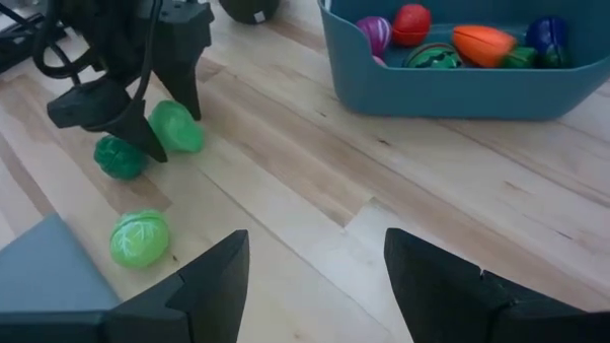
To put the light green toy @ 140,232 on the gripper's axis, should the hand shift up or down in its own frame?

Down

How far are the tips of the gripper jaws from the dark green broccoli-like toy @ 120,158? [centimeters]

Approximately 28.4 cm

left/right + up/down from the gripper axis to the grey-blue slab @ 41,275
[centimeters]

22.9 cm left, then 12.2 cm down

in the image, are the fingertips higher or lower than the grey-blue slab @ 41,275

Higher

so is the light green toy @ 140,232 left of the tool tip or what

Yes

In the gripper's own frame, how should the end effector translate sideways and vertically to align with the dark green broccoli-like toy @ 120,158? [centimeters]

17.7 cm left, then 3.5 cm down

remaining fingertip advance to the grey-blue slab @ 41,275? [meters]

Approximately 0.146 m

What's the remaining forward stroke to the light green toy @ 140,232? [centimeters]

Approximately 14.4 cm

